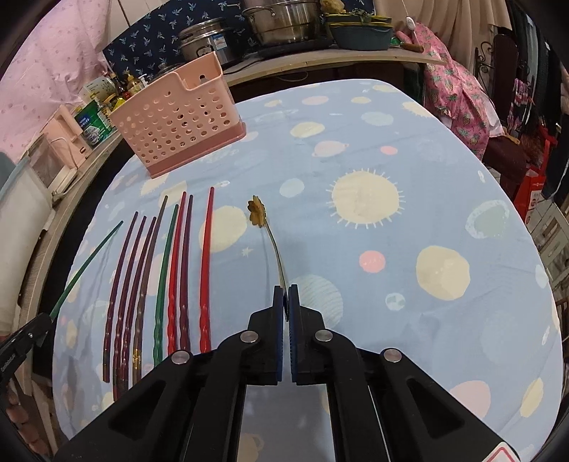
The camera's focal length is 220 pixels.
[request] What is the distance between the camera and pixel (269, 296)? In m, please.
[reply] 0.159 m.
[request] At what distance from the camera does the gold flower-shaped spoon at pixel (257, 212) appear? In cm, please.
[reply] 19.8 cm.
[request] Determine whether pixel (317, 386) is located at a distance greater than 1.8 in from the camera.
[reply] Yes.
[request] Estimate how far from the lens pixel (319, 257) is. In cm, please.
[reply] 16.5 cm.
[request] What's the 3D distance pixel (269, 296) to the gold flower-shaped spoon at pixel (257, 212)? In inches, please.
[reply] 3.1 in.
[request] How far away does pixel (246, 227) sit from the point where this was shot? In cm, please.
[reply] 20.0 cm.
